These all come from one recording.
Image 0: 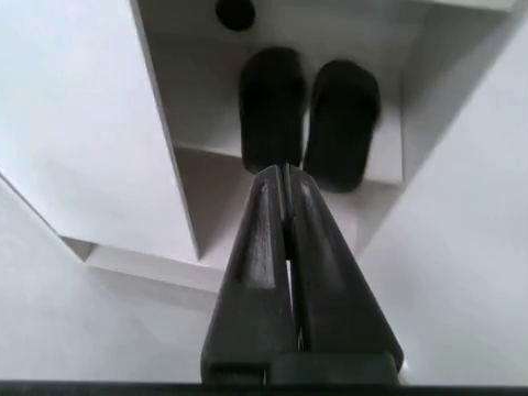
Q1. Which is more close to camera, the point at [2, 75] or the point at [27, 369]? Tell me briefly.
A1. The point at [2, 75], I think.

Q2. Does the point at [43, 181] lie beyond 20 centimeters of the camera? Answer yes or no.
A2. yes

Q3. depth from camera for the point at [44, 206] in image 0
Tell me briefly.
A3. Somewhere near 61.9 centimeters.

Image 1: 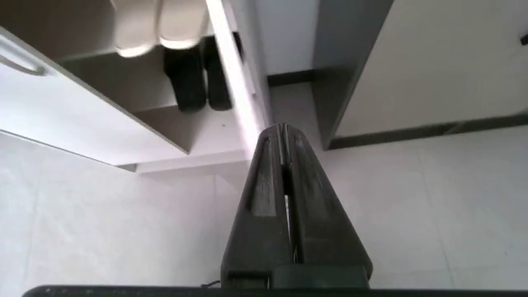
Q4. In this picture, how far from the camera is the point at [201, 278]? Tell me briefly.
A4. Estimated at 95.3 centimeters.

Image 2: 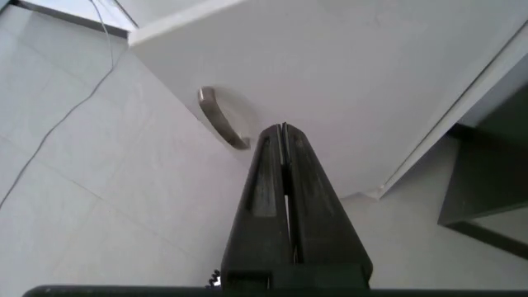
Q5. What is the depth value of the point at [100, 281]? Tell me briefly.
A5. Roughly 99.1 centimeters from the viewpoint.

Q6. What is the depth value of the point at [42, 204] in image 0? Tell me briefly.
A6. Approximately 61.7 centimeters.

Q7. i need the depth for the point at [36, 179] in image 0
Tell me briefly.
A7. Maybe 54.6 centimeters.

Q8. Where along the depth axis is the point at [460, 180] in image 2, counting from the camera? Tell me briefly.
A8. 71.6 centimeters, roughly.

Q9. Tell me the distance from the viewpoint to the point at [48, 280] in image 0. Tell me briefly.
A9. Looks like 70.2 centimeters.

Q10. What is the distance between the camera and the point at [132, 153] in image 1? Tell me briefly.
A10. Somewhere near 85.2 centimeters.

